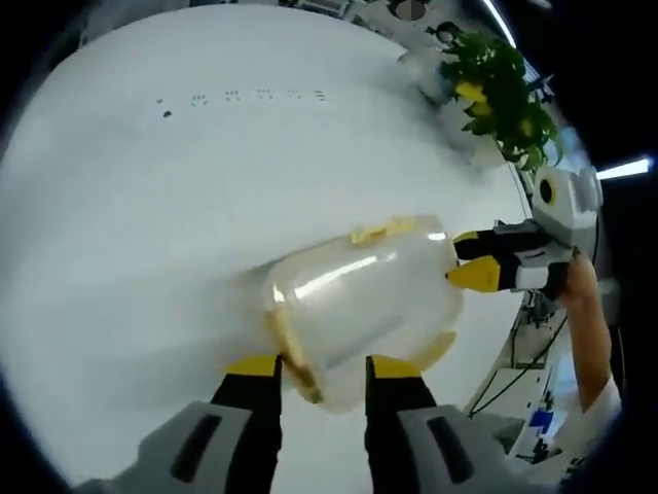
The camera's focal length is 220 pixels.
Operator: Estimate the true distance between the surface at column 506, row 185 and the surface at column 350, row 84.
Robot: Roughly 791 mm.
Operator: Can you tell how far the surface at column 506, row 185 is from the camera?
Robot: Roughly 640 mm.
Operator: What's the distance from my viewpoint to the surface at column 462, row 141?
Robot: Roughly 401 mm.
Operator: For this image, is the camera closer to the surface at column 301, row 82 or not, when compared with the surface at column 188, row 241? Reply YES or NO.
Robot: NO.
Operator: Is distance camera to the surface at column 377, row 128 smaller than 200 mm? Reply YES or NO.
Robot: NO.
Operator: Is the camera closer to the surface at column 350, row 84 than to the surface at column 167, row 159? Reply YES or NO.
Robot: NO.
